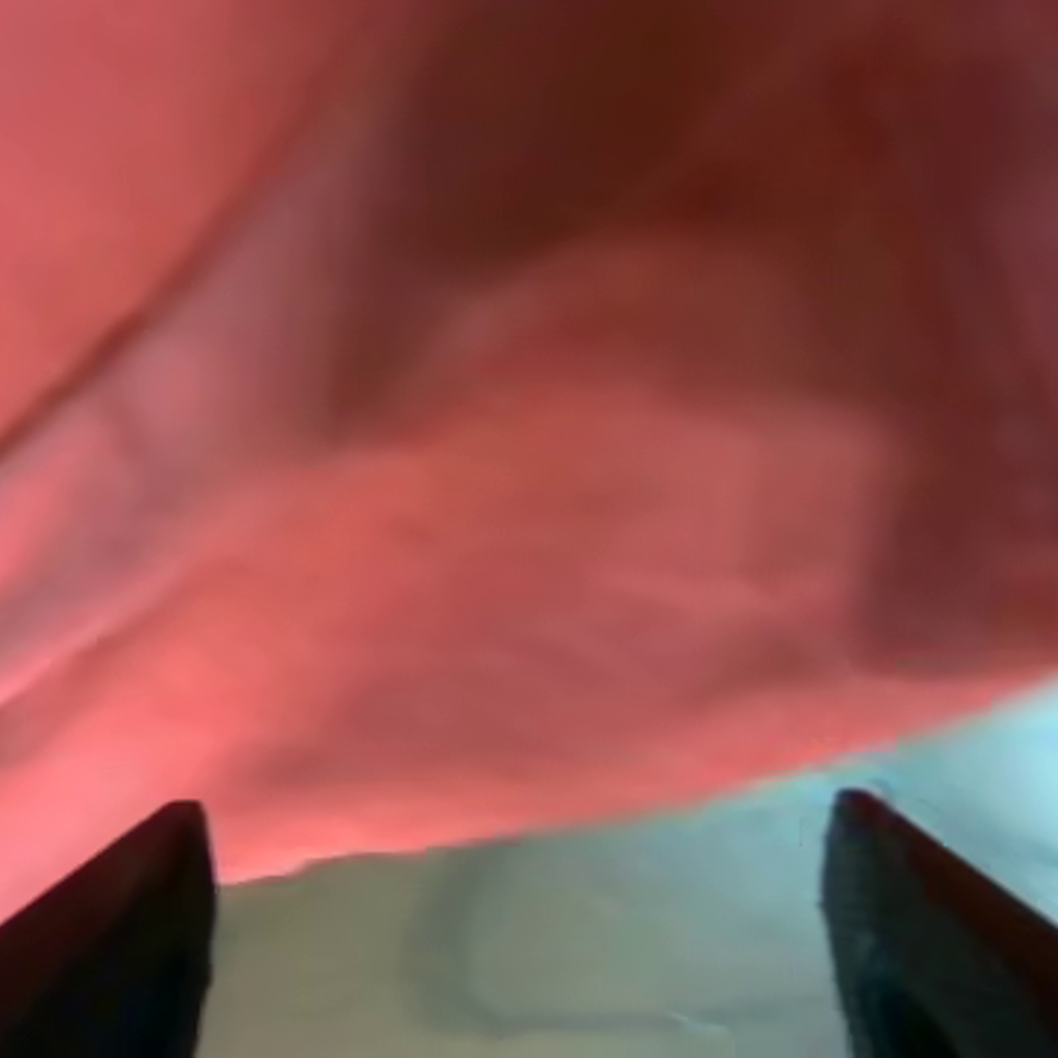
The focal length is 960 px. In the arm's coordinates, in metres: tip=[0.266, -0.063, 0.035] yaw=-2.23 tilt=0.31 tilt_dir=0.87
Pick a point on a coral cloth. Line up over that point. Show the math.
Coral cloth: at (412, 424)
Where the gripper would land: (616, 641)
Offset right in the picture ≈ -0.030 m
Offset up in the picture ≈ 0.030 m
Picture right, in the arm's axes = (cos(yaw), sin(yaw)) = (cos(-2.23), sin(-2.23)) = (-0.612, -0.790)
Picture up, in the arm's axes = (-sin(yaw), cos(yaw)) = (0.790, -0.612)
Move = offset right · picture right + offset up · picture up = -0.030 · (-0.612, -0.790) + 0.030 · (0.790, -0.612) = (0.042, 0.005) m
Goal = tip + move = (0.266, -0.063) + (0.042, 0.005) = (0.308, -0.058) m
Distance to move = √(0.042² + 0.005²) = 0.042 m
Lined up before the move (within 0.02 m)? 0.042 ≥ 0.02, so no
